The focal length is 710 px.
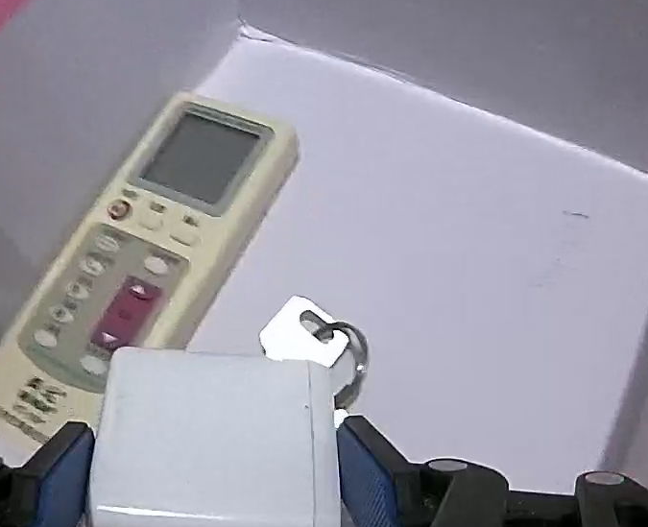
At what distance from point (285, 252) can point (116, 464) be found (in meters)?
0.132

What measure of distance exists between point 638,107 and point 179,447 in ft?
0.633

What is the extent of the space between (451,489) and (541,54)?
7.24 inches

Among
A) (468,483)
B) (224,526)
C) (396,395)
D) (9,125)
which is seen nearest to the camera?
(468,483)

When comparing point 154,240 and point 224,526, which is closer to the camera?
point 224,526

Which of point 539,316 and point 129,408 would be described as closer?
point 129,408

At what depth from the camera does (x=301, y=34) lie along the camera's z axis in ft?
0.941

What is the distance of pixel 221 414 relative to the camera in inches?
5.31

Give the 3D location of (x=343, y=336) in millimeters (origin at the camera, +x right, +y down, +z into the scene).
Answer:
(6, 23, 224)

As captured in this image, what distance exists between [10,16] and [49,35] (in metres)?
0.018

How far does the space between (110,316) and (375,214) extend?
98 millimetres

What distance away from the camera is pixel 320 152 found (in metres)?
0.268

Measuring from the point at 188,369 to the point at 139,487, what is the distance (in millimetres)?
27

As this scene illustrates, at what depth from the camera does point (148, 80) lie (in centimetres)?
25.0

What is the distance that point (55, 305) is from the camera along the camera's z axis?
0.735 feet

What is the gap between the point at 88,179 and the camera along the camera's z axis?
240 millimetres

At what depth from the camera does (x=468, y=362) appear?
0.735 ft

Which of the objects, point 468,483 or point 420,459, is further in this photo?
point 420,459

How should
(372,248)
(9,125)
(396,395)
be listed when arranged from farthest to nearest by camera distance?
1. (372,248)
2. (396,395)
3. (9,125)

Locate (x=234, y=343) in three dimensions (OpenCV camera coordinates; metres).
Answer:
(-0.029, 0.026, 0.232)

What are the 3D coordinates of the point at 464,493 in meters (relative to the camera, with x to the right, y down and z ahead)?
(0.020, 0.031, 0.092)

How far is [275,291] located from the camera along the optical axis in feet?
0.791

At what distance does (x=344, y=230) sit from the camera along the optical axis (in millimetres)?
250
